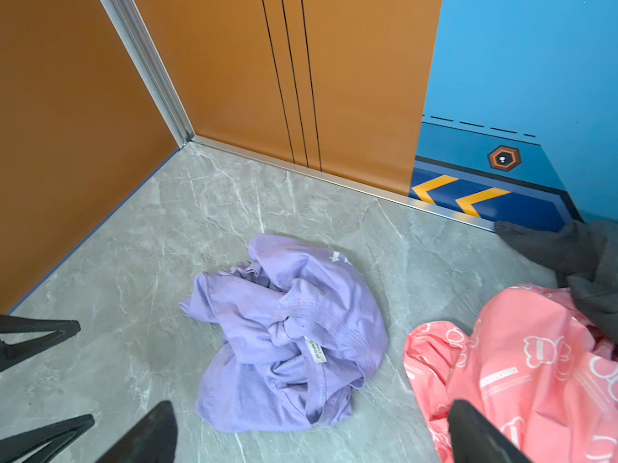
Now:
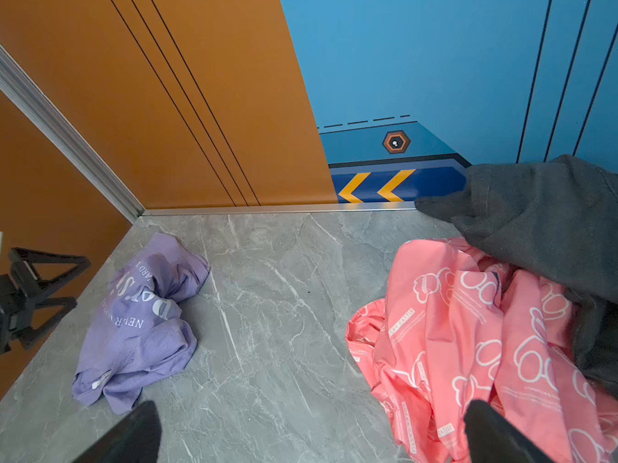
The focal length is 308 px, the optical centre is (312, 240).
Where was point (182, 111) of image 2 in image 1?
[276, 47]
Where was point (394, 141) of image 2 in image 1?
[502, 156]
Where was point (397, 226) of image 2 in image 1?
[472, 245]
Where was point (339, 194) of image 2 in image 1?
[413, 188]
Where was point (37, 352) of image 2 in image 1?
[71, 255]
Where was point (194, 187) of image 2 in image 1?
[257, 131]
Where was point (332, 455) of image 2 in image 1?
[369, 461]
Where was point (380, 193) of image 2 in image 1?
[458, 202]
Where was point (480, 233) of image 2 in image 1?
[602, 306]
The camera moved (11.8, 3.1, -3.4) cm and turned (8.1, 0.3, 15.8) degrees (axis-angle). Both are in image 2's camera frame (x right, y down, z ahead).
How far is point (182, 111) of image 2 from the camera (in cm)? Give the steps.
Same point in image 1: (276, 47)
Lens distortion: small, but non-square pixels can throw off triangulation
Depth: about 60.6 cm
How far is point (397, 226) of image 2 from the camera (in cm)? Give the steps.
Same point in image 1: (472, 245)
Lens distortion: small
Corrected for the turn = (472, 245) rotated by (-8.1, -0.3, -15.8) degrees = (472, 244)
Parallax in x = 472 - 397 = 75 px
Pixels from centre = 472 - 312 = 160 px
Depth = (focal length * move right - pixels from centre * move ahead) / parallax = (308 * 11.8 - 160 * (-3.4)) / 75 = (3634.4 - (-544)) / 75 = 4178.4 / 75 = 55.7 cm
